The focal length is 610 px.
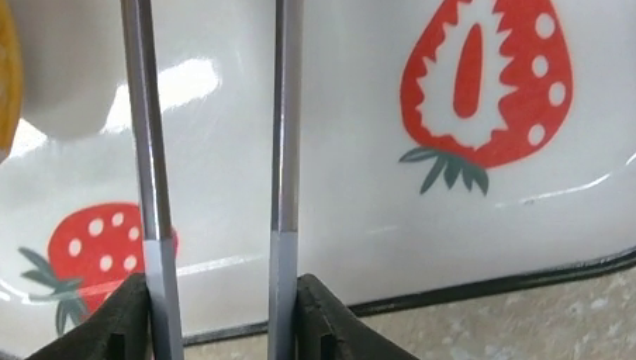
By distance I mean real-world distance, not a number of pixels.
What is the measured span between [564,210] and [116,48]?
0.477 feet

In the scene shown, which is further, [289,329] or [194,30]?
[194,30]

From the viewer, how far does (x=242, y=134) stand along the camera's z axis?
0.193 m

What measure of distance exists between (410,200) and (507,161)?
0.030 meters

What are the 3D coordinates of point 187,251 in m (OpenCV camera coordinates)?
(-0.045, 0.024, 0.205)

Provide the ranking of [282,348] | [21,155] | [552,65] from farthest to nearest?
[21,155], [552,65], [282,348]

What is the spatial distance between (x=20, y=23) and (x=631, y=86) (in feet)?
0.602

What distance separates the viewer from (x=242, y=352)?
218 mm

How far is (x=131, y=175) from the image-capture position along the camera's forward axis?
0.200m

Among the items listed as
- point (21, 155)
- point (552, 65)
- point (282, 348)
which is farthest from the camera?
point (21, 155)

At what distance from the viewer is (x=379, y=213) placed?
0.195m

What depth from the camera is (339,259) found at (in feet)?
0.656

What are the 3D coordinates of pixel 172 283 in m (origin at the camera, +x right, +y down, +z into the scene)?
(-0.031, 0.022, 0.127)

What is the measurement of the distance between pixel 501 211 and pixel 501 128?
0.082 feet

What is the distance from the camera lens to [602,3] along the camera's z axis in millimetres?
176

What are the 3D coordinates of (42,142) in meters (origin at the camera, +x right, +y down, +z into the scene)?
(-0.095, -0.013, 0.200)

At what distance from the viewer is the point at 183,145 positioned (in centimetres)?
19.6

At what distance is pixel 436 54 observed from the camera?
182 millimetres

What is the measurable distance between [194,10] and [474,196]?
0.333 ft

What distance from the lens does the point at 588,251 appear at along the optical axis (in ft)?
0.619

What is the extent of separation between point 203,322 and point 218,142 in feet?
0.211

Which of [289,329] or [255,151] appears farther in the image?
[255,151]

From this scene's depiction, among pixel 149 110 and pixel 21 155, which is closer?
pixel 149 110
